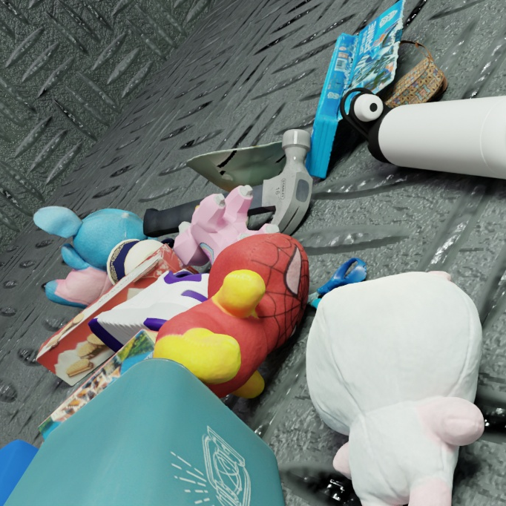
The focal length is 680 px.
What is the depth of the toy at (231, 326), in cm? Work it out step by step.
Edge pixels: (289, 236), (199, 380)
Physical size ≈ 15.4 cm
Apparent size = sqrt((289 - 199)^2 + (380 - 236)^2) = 170 px
Depth = focal length * physical size / apparent size = 680 * 15.4 / 170 = 61.6 cm
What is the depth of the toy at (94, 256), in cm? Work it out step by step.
Edge pixels: (33, 220), (142, 220)
Physical size ≈ 17.7 cm
Apparent size = 142 - 33 = 109 px
Depth = focal length * physical size / apparent size = 680 * 17.7 / 109 = 110.4 cm
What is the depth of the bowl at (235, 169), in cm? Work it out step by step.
Edge pixels: (187, 166), (284, 151)
Physical size ≈ 14.1 cm
Apparent size = sqrt((284 - 187)^2 + (166 - 151)^2) = 98 px
Depth = focal length * physical size / apparent size = 680 * 14.1 / 98 = 97.8 cm
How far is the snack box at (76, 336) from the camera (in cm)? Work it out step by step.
Edge pixels: (49, 371), (180, 261)
Physical size ≈ 24.4 cm
Apparent size = sqrt((180 - 49)^2 + (371 - 261)^2) = 171 px
Depth = focal length * physical size / apparent size = 680 * 24.4 / 171 = 97.0 cm
